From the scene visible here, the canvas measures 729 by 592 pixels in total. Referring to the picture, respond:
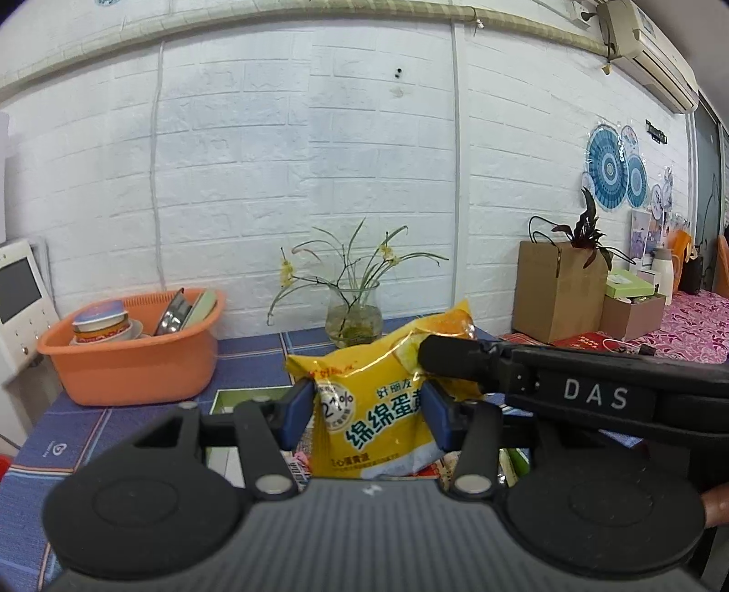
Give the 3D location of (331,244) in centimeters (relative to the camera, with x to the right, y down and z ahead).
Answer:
(-9.2, -12.2, 70.0)

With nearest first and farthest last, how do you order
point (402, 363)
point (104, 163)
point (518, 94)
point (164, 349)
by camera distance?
point (402, 363), point (164, 349), point (104, 163), point (518, 94)

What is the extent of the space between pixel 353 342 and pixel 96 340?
0.457 metres

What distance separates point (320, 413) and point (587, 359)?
10.2 centimetres

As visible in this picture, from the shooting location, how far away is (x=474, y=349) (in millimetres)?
122

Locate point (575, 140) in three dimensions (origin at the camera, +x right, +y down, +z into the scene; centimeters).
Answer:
(63.1, -51.4, 85.0)

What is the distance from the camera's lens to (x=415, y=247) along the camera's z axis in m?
0.769

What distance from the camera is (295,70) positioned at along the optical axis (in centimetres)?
56.4

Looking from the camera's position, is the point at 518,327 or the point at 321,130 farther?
the point at 518,327

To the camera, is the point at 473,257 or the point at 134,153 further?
the point at 473,257

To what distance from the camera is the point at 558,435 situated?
79 millimetres

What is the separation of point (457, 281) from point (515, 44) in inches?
28.31

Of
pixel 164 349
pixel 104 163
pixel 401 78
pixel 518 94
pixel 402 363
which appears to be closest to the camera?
pixel 402 363

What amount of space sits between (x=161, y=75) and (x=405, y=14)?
0.547m

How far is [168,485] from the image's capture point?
5.1cm

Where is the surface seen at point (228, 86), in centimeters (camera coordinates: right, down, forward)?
(-29.4, -43.1, 52.8)

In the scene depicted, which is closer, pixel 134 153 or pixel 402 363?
pixel 402 363

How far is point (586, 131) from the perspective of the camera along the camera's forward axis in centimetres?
85.7

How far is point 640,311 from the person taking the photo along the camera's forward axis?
0.792m

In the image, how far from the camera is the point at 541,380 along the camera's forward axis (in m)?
0.091

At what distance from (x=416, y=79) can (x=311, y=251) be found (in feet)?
1.528

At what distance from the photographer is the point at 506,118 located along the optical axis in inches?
29.62

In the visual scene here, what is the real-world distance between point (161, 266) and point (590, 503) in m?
0.726
